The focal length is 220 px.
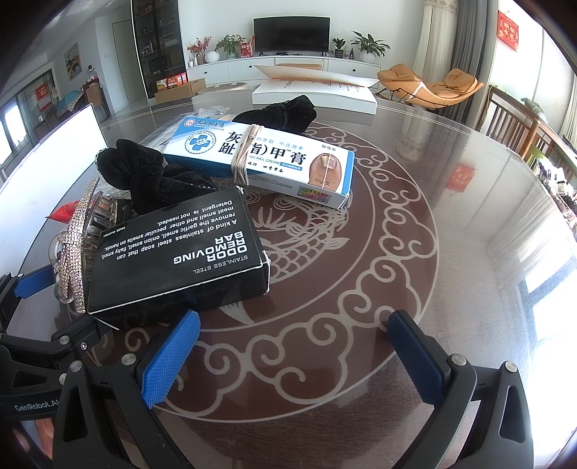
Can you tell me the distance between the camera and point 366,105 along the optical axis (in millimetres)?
288

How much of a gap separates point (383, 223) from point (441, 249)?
0.168 feet

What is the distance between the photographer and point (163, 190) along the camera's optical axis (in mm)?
118

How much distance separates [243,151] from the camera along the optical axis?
5.50 inches

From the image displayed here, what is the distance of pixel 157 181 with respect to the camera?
119 mm

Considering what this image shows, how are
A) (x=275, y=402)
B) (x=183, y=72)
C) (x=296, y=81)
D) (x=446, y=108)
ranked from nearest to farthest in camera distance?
(x=275, y=402) < (x=296, y=81) < (x=446, y=108) < (x=183, y=72)

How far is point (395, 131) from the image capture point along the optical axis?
10.35 inches

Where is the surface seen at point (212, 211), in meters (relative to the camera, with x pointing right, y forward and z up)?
(-0.043, 0.115, 0.020)

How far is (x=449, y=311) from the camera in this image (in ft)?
0.373

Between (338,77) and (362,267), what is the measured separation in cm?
37.4

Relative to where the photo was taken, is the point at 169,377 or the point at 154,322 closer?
the point at 169,377

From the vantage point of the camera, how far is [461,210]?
0.556 feet

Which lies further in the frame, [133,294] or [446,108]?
[446,108]

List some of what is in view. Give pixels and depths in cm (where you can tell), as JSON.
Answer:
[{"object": "orange lounge chair", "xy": [432, 85], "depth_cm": 136.0}, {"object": "glass-topped table", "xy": [450, 202]}, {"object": "red wall hanging", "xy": [508, 25]}]

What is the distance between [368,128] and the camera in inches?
10.25

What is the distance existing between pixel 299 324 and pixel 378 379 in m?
0.053

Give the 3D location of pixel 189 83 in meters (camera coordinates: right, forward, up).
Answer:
(-1.266, 1.967, 2.034)

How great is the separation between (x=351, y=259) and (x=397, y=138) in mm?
216
